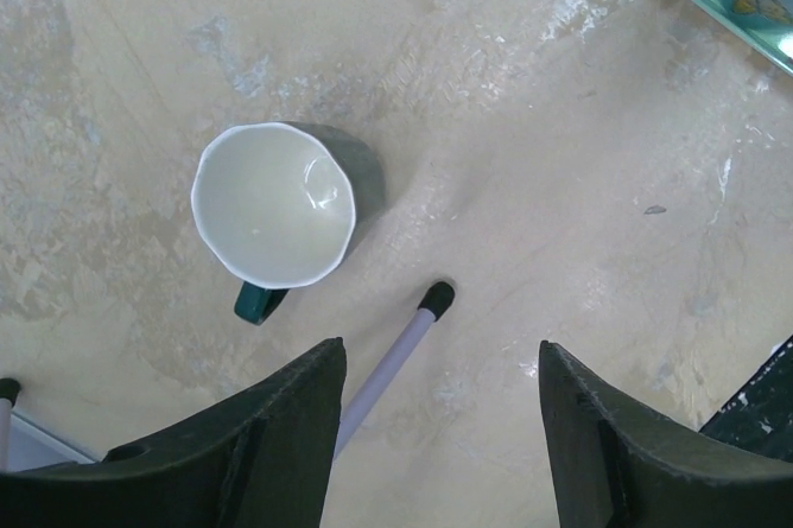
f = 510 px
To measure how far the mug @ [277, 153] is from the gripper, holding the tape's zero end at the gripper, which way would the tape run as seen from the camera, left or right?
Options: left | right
left
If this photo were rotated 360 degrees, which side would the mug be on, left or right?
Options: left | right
left
